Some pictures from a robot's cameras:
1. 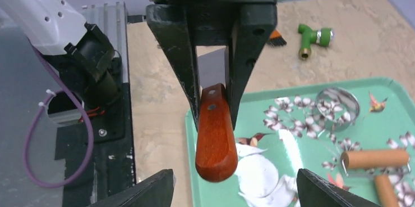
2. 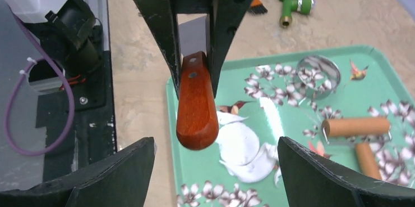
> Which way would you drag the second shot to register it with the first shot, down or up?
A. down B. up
A
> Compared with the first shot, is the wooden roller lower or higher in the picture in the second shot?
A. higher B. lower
A
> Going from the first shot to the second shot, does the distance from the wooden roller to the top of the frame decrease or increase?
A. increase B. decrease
B
